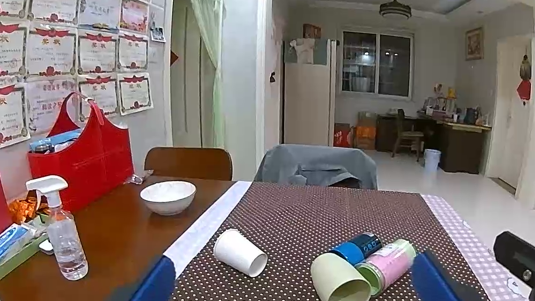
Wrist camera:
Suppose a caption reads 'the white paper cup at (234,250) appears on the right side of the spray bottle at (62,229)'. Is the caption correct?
yes
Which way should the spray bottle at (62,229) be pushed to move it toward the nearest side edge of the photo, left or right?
left
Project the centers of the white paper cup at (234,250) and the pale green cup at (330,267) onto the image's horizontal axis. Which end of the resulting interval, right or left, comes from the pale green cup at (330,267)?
right
